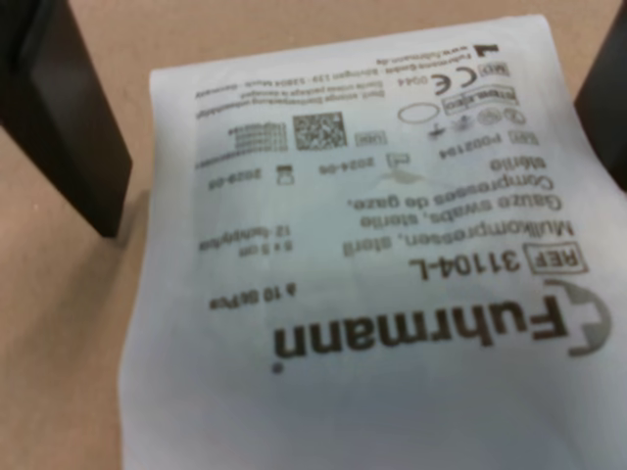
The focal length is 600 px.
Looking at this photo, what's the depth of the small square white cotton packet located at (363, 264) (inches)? 3.0
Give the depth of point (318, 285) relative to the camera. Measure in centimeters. 7.7
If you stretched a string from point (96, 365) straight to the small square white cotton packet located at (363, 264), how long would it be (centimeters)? 4.9
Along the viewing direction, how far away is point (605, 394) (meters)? 0.065
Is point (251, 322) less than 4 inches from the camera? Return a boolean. true
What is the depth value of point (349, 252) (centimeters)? 7.9
